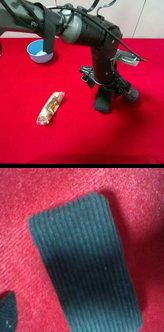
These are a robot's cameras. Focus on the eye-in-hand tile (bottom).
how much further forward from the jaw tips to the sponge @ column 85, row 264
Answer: around 0.020m
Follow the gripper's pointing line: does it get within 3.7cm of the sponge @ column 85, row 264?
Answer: yep
